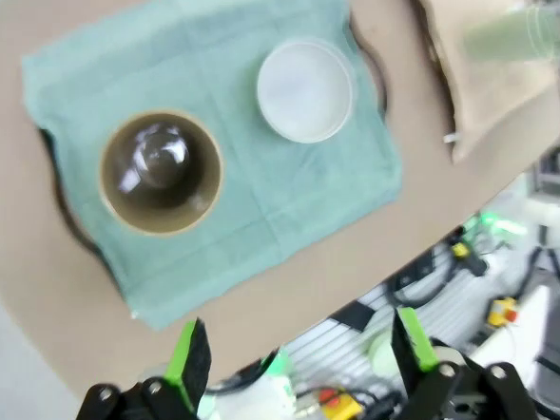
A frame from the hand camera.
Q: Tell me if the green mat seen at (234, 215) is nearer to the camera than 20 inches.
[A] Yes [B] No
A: A
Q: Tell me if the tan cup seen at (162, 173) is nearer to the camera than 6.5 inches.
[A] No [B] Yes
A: A
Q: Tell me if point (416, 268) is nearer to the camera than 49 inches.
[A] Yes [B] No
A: A
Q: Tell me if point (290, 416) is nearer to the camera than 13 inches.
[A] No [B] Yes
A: A
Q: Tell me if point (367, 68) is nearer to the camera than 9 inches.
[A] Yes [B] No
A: B
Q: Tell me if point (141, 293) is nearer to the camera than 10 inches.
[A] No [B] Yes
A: A
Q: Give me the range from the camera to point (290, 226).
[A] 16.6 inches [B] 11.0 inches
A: A
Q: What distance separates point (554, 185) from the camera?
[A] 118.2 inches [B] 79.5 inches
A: B
